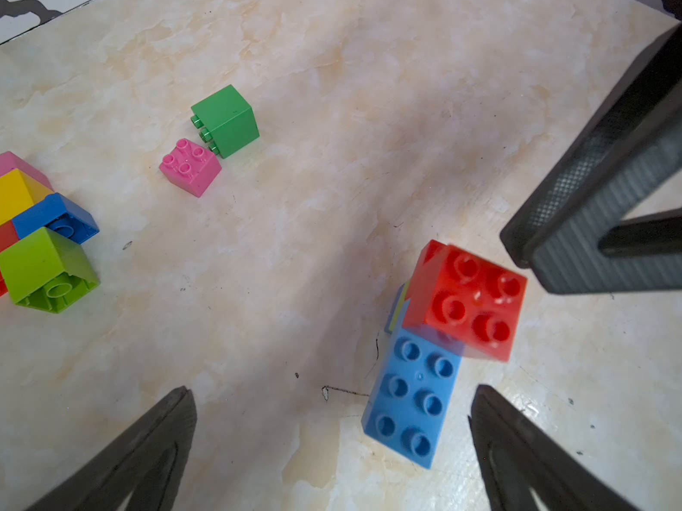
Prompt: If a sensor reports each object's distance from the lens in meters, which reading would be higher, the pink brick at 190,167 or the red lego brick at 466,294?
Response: the pink brick

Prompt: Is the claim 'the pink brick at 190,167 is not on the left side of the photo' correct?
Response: no

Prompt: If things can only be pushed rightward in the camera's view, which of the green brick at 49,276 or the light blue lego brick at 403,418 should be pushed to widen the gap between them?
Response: the light blue lego brick

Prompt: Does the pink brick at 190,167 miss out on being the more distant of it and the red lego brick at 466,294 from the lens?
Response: no

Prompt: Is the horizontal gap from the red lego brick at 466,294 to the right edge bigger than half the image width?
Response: no

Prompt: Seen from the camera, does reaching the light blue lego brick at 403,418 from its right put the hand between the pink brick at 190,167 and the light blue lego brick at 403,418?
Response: no

